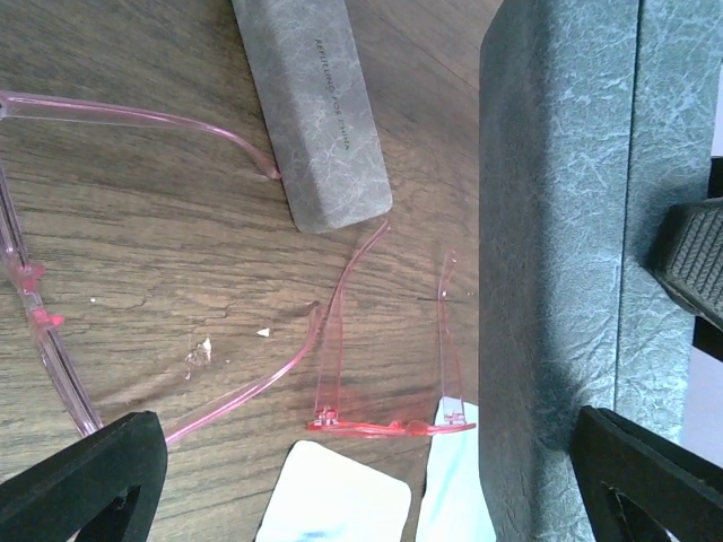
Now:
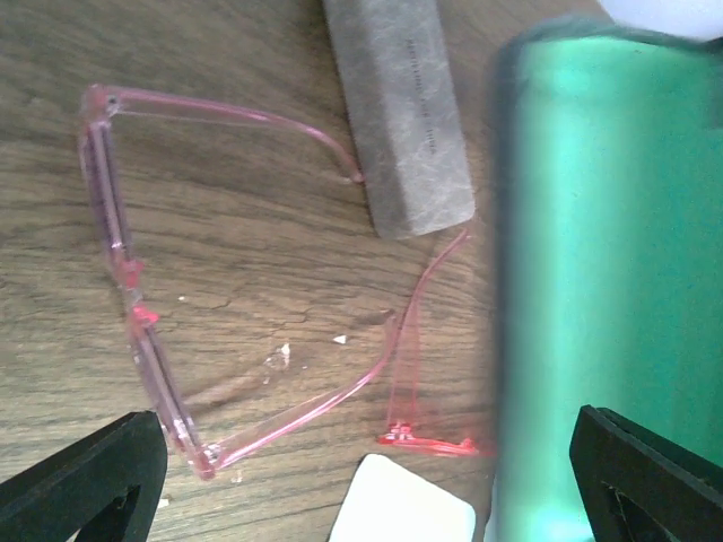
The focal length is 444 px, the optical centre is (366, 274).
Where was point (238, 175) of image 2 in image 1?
[149, 176]
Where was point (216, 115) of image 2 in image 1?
[121, 117]
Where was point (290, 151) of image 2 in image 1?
[203, 151]
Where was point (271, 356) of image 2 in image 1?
[192, 352]
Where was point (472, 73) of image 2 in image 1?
[391, 70]
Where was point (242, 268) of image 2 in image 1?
[157, 267]
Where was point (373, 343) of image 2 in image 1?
[298, 335]
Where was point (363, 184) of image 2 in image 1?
[280, 181]
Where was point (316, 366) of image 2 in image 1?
[240, 359]
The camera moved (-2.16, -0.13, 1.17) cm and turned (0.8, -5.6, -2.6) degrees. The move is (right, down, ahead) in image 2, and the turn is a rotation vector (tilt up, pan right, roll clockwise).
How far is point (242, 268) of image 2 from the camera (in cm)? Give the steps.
Match in image 1: (157, 267)
Lens distortion: small
Corrected for the turn = (157, 267) rotated by (-0.8, 5.6, 2.6) degrees = (208, 265)
Parallax in x = 208 − 242 = -34 px
Pixels from centre = 208 − 366 = -158 px
Depth = (focal length × move right − pixels from centre × move ahead) / parallax = (444 × (-2.16) − (-158) × 1.17) / (-34) = (-959.04 − (-184.86)) / (-34) = -774.18 / (-34) = 22.8 cm
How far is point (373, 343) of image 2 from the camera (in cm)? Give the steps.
Match in image 1: (298, 335)
Lens distortion: small
Corrected for the turn = (298, 335) rotated by (-0.8, 5.6, 2.6) degrees = (339, 339)
Parallax in x = 339 − 373 = -34 px
Pixels from centre = 339 − 366 = -27 px
Depth = (focal length × move right − pixels from centre × move ahead) / parallax = (444 × (-2.16) − (-27) × 1.17) / (-34) = (-959.04 − (-31.59)) / (-34) = -927.45 / (-34) = 27.3 cm
